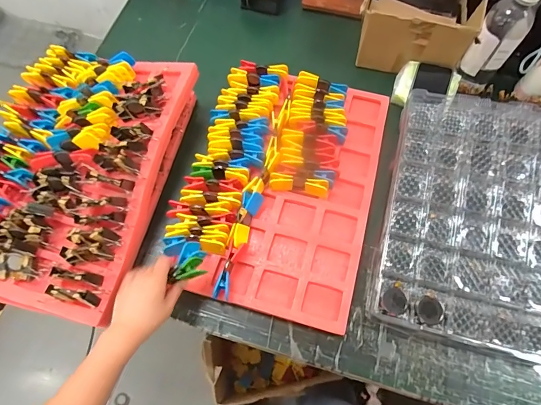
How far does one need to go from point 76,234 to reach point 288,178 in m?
0.374

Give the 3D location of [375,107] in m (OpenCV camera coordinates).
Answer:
(0.225, -0.204, 0.765)

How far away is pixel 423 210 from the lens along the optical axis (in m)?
0.642

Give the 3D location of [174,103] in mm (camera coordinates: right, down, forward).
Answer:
(-177, -183, 663)

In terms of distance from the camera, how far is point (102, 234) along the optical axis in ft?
1.922

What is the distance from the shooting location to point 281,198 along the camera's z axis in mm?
687

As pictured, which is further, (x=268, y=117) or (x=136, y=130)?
(x=268, y=117)

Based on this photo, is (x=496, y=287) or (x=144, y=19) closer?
(x=496, y=287)

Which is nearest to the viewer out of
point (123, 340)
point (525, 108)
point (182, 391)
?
point (123, 340)

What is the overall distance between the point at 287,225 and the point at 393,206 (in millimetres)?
195

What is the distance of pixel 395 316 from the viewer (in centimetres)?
59.2

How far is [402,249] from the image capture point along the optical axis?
62.4 centimetres

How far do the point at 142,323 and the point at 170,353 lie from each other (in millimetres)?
967

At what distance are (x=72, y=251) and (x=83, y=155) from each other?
0.174 m

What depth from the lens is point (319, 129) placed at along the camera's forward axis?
703 mm

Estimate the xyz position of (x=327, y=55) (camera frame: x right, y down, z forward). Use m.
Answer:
(0.147, -0.381, 0.923)

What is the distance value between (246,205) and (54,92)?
44.2 centimetres

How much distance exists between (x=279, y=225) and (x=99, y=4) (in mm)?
1670

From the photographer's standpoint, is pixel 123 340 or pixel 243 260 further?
pixel 243 260

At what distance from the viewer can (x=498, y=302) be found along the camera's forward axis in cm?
59.3

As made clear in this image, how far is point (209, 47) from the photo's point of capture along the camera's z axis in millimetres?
902

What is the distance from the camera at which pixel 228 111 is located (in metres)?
0.722

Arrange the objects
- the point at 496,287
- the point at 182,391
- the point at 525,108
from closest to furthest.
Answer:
1. the point at 496,287
2. the point at 525,108
3. the point at 182,391
